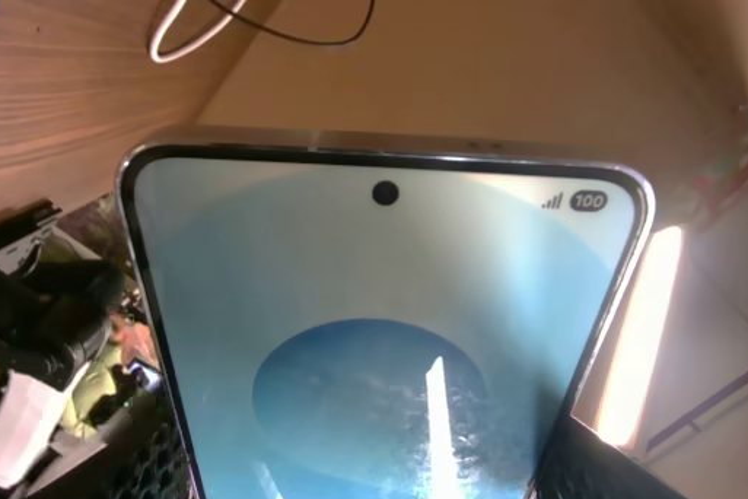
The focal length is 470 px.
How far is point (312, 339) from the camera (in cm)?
7.5
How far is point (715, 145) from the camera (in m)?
0.879
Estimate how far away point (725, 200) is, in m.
2.729
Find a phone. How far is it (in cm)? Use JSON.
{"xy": [384, 277], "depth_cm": 6.9}
